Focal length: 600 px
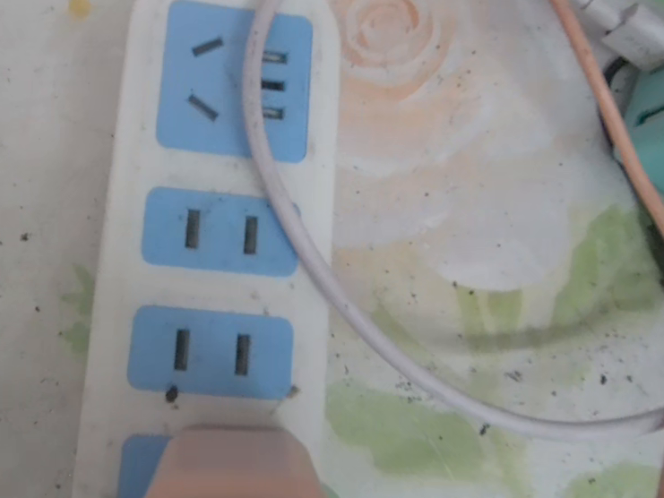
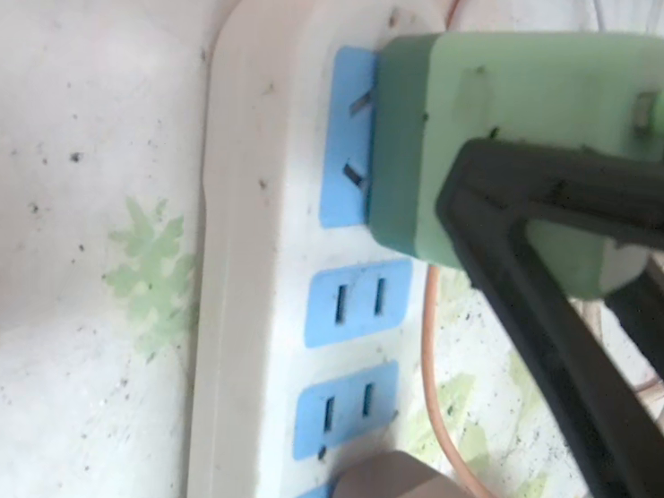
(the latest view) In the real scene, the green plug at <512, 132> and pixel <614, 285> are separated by 0.029 m, point to point.
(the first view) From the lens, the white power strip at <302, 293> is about 0.132 m away.
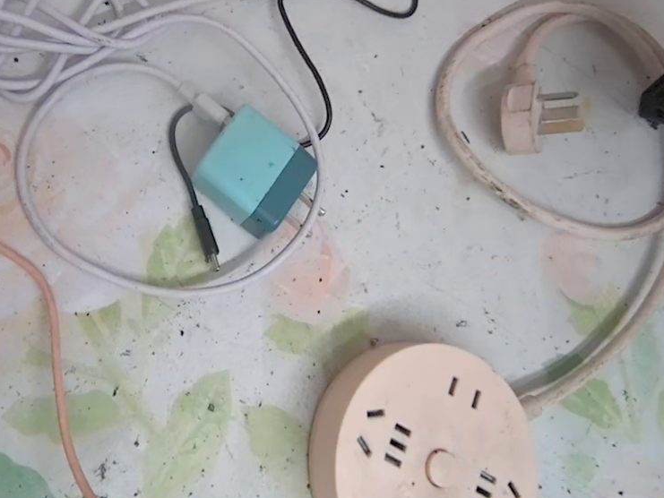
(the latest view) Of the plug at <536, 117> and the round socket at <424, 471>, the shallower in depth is the round socket.
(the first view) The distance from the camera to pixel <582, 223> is 0.187 m.
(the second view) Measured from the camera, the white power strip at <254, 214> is 0.122 m away.
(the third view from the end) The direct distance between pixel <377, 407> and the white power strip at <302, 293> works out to 0.046 m.
